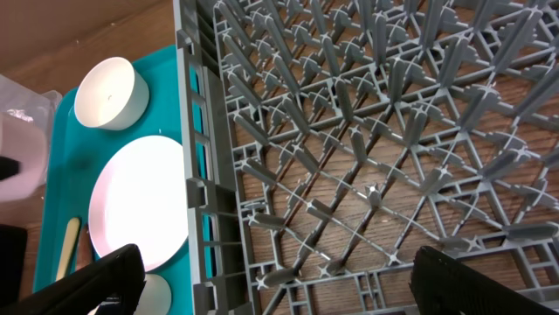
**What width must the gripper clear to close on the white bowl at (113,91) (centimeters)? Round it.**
around 12 cm

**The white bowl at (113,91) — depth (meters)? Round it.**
around 0.47 m

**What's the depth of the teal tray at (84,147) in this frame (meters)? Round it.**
around 0.49 m

